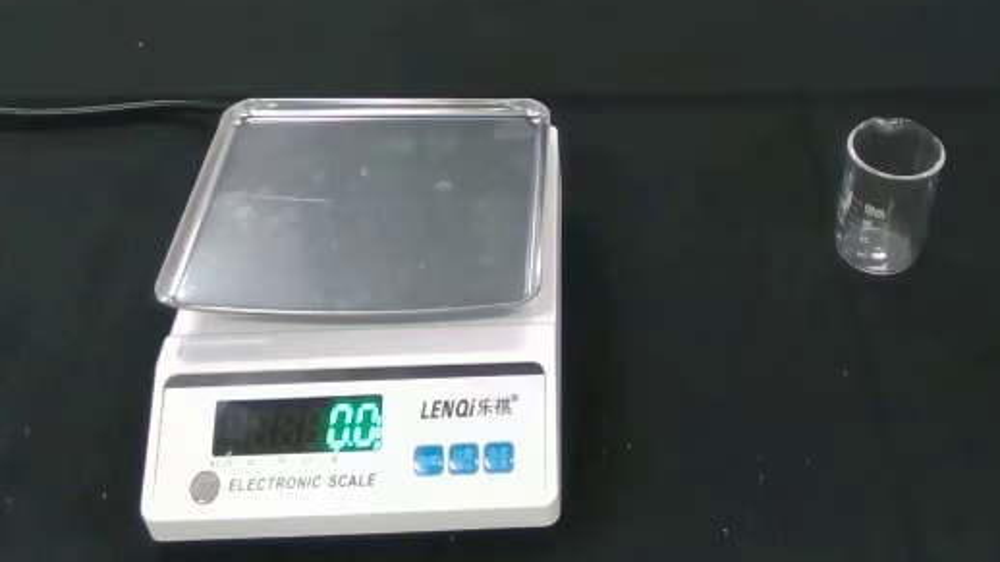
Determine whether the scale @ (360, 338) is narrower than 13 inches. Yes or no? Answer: yes
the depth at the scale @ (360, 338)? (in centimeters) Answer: roughly 57.1 centimeters
